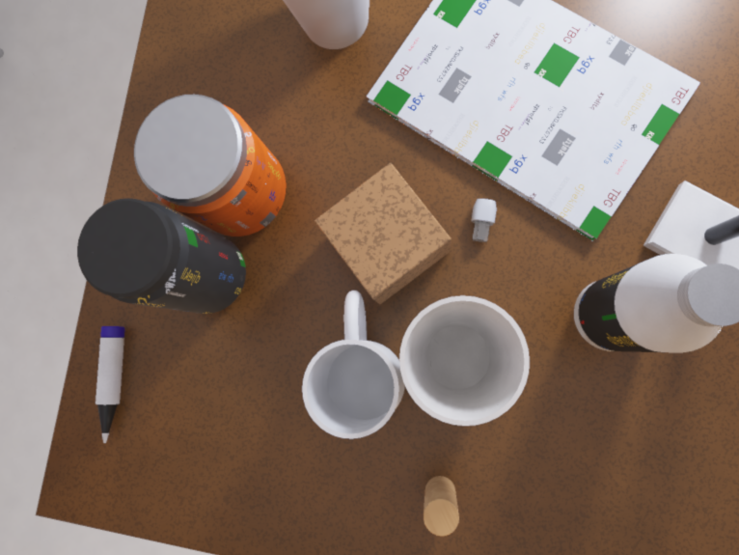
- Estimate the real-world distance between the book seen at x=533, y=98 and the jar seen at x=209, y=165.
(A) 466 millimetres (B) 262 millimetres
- (B)
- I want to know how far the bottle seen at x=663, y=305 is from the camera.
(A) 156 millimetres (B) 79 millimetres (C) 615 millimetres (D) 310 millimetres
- (D)
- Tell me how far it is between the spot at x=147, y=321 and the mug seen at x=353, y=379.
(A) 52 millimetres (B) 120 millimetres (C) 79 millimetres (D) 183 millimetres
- (D)
